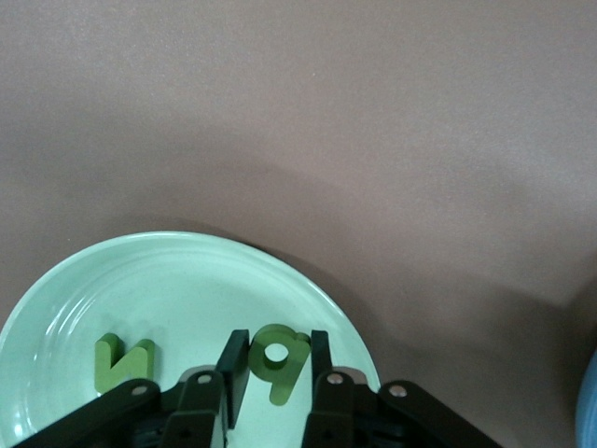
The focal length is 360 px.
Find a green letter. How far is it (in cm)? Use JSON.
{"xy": [115, 368], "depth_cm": 19.0}
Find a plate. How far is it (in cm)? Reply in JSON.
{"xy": [177, 289], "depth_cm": 18.8}
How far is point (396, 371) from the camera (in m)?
0.198
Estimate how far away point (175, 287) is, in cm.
18.8
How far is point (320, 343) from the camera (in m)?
0.147
